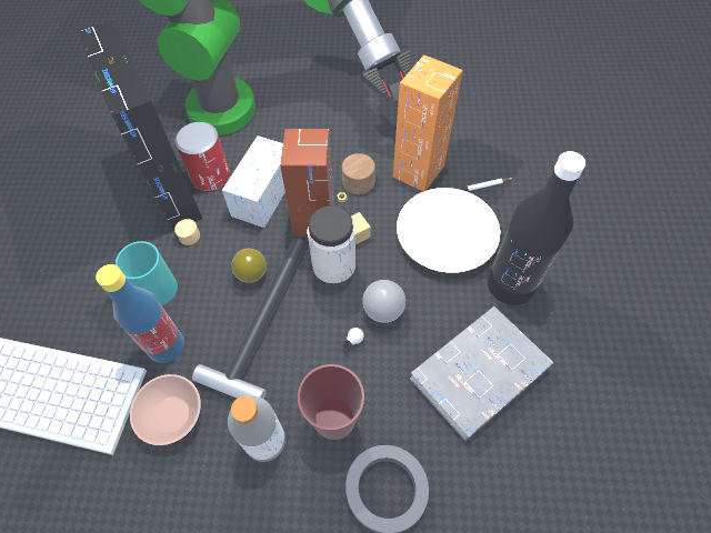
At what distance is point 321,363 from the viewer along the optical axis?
33.43 inches

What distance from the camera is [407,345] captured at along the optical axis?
863mm

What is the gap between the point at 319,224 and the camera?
0.823 metres

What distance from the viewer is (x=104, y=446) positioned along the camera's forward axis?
774mm

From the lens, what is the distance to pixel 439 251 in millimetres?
943

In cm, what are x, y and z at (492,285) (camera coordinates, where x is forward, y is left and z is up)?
(89.2, -21.7, -3.1)

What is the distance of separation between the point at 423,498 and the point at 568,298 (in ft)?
1.292

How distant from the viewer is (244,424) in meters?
0.659

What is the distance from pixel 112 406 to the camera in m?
0.800

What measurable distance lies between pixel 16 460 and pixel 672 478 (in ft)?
3.009

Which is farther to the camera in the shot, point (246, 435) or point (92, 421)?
point (92, 421)

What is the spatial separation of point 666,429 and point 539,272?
0.277m

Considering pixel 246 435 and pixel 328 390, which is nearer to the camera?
pixel 246 435

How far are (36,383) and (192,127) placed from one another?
1.598 feet

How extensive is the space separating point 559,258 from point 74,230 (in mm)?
850

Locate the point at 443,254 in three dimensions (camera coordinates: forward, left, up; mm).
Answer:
(940, -148, 20)

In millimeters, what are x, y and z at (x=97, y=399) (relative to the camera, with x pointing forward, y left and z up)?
(805, 385, -198)

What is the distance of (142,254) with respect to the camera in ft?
2.873

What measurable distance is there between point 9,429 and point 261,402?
0.410 m

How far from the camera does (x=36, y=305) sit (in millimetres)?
903
